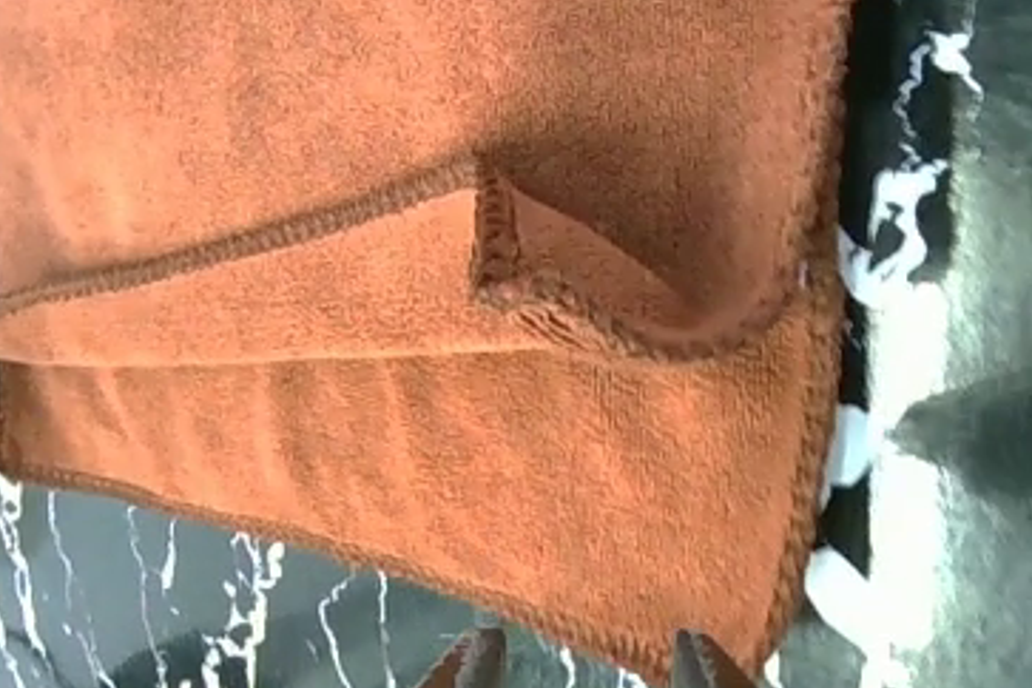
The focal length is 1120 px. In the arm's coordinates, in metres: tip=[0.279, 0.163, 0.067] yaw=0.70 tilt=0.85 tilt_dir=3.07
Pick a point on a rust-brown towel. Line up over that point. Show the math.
Rust-brown towel: pixel (396, 143)
Spot straight below the gripper: (786, 548)
Error right in the picture ≈ -0.087 m
Error up in the picture ≈ 0.066 m
Picture right, in the arm's axes = (cos(yaw), sin(yaw)) = (cos(0.70), sin(0.70)) = (0.765, 0.644)
Picture up, in the arm's axes = (-sin(yaw), cos(yaw)) = (-0.644, 0.765)
Move = error right × picture right + error up × picture up = -0.087 × (0.765, 0.644) + 0.066 × (-0.644, 0.765) = (-0.109, -0.006) m
New position = tip + move = (0.279, 0.163) + (-0.109, -0.006) = (0.170, 0.157) m
Distance to move = √((-0.109)² + (-0.006)²) = 0.109 m
Already lined up (within 0.02 m)? 0.109 ≥ 0.02, so no
